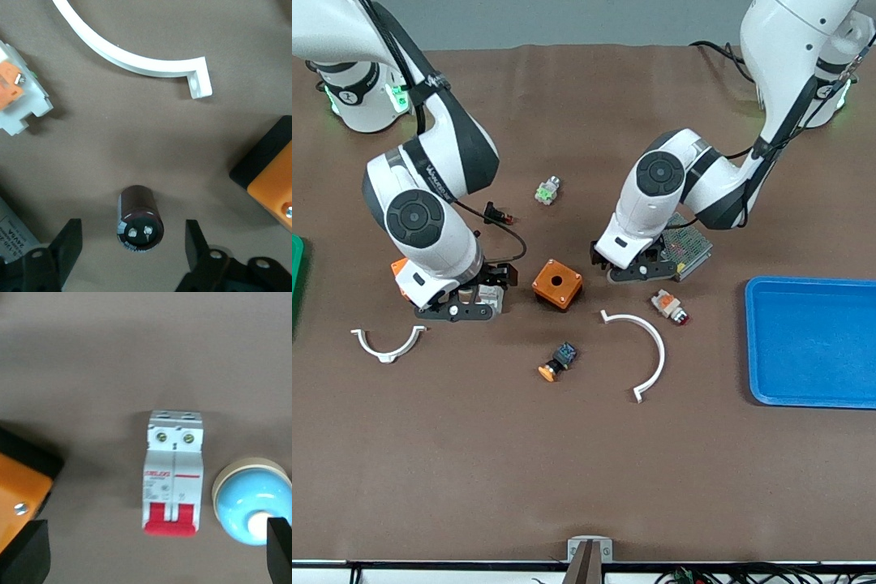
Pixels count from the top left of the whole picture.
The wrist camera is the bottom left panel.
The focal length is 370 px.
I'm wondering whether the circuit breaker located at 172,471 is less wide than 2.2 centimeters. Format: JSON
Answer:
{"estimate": false}
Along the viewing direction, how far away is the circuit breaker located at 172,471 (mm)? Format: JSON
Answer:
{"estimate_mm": 222}
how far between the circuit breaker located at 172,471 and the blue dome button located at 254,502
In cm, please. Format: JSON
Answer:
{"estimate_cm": 7.2}
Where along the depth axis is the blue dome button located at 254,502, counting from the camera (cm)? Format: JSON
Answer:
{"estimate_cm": 25.7}
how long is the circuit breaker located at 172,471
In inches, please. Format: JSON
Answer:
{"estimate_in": 3.2}
